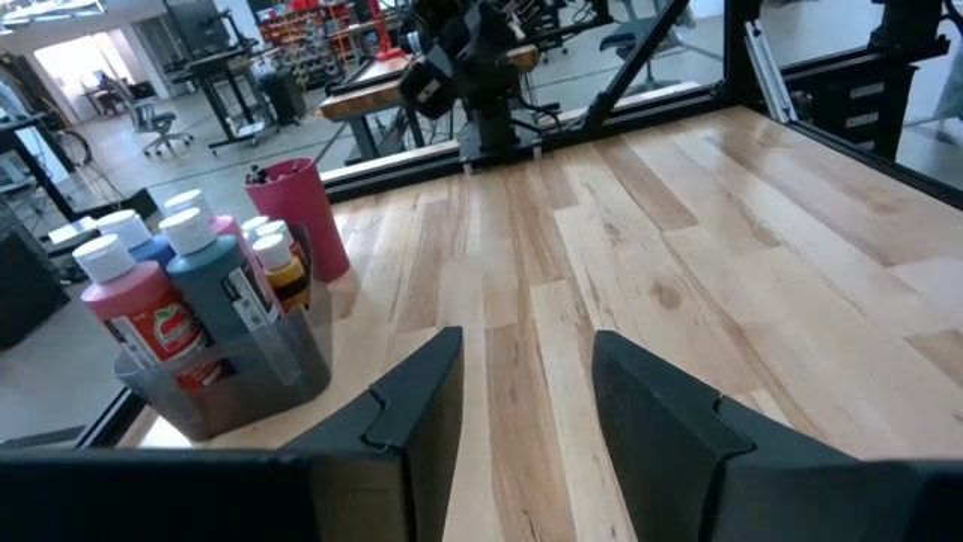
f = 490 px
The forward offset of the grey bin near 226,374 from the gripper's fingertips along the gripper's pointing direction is 21.8 cm.
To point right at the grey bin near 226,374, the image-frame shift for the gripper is down.
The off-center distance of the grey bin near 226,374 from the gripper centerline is 20.4 cm to the left.
